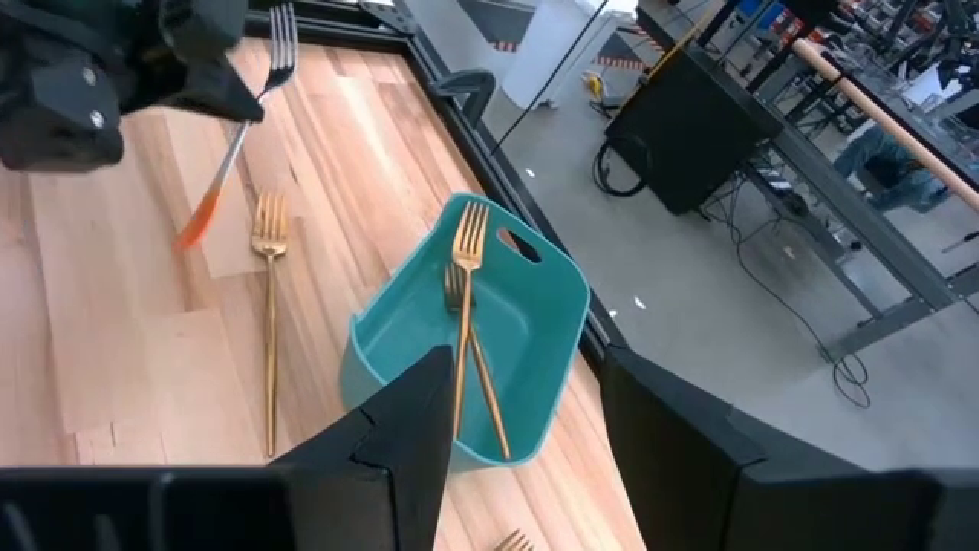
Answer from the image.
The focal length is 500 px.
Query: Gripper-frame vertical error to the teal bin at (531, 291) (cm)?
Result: 11.6 down
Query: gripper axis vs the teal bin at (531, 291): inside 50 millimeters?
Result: no
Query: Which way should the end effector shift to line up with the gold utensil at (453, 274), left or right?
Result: left
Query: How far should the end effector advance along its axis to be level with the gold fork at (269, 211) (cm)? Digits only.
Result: 31.7
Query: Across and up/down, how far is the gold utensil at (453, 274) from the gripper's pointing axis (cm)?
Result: 3.9 to the left, 9.1 down
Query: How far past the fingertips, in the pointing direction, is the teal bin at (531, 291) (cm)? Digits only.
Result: 32.8
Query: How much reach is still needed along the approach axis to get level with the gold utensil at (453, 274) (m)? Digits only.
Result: 0.305
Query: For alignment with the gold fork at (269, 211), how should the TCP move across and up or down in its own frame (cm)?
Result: 19.5 to the left, 3.9 down
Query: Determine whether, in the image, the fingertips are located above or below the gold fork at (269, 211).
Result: below
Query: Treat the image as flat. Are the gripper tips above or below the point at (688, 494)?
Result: above
